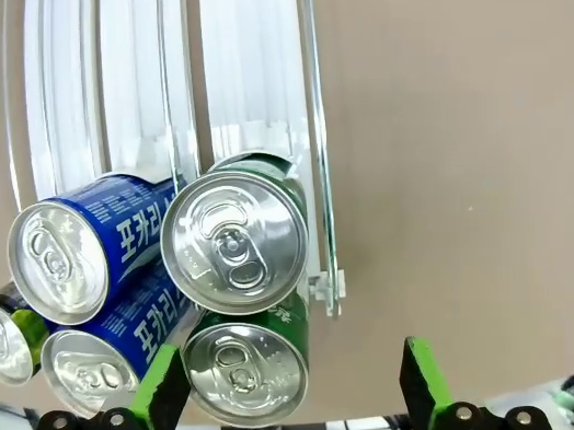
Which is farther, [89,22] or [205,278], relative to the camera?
[89,22]

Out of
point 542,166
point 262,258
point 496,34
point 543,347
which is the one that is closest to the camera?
point 262,258

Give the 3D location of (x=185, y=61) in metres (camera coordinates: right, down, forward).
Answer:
(-0.069, -0.103, 0.249)

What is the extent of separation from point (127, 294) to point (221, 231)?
0.260 feet

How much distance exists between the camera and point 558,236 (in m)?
0.27

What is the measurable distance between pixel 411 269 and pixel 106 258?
8.54 inches

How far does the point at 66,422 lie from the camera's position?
0.08 m

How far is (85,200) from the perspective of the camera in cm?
14.8

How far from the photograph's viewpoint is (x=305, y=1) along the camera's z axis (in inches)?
9.52

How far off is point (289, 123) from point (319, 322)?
148 millimetres

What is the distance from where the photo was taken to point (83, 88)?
0.25 metres

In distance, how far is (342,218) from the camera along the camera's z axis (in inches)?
10.83

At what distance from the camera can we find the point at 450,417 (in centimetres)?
8.5

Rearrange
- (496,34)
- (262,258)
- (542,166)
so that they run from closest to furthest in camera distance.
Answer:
(262,258) → (496,34) → (542,166)

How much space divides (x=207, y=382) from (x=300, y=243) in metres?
0.07

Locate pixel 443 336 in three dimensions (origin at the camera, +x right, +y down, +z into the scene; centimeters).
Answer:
(12.6, 9.8, 29.5)

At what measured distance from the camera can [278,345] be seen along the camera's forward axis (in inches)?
5.59

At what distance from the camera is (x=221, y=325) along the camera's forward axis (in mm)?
141

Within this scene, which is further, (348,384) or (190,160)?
(348,384)

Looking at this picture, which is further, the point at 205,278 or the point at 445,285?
the point at 445,285

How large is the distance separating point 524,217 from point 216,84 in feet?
0.81

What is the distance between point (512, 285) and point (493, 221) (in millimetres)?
59

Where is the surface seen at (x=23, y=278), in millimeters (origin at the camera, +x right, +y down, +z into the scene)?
(-110, 26, 140)
